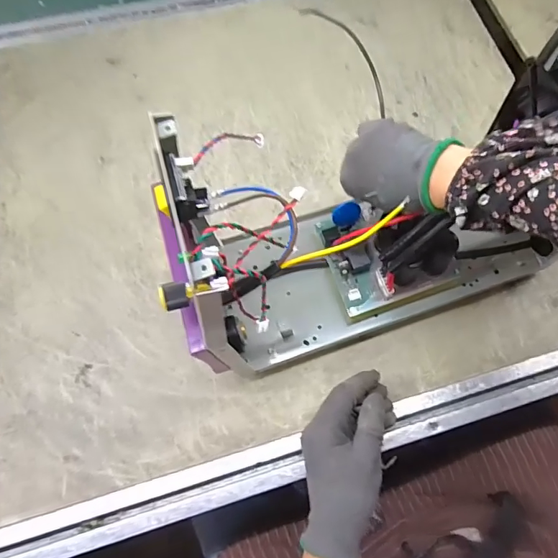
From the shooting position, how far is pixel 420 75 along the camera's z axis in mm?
586

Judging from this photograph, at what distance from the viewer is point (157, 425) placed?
46.4 centimetres

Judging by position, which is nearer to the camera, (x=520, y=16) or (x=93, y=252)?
(x=93, y=252)

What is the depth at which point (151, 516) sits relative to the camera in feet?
1.436

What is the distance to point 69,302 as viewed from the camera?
1.710ft

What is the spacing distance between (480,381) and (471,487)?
169mm

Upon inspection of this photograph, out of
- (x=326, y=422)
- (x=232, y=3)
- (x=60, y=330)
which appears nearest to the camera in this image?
(x=326, y=422)

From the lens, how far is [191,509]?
43.9cm

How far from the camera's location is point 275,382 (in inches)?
18.53

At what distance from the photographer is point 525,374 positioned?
44.6 cm

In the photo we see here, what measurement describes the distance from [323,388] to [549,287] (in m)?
0.278

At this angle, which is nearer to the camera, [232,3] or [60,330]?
[60,330]

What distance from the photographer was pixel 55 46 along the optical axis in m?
0.643

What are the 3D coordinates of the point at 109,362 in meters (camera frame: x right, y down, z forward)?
(-0.168, 0.083, 0.490)

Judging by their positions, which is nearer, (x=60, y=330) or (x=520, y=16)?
(x=60, y=330)

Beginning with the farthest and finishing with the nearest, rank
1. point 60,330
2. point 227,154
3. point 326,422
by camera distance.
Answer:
point 227,154 > point 60,330 > point 326,422

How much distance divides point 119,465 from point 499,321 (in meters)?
0.404

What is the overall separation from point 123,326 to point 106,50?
40.1 cm

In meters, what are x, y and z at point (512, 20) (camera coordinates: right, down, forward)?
(0.353, -0.391, 0.607)

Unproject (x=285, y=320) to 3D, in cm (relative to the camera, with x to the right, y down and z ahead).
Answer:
(0.9, 4.2, 47.5)

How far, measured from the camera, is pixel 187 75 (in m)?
0.620

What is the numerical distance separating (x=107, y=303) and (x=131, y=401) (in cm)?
11.1

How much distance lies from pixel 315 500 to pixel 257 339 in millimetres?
157
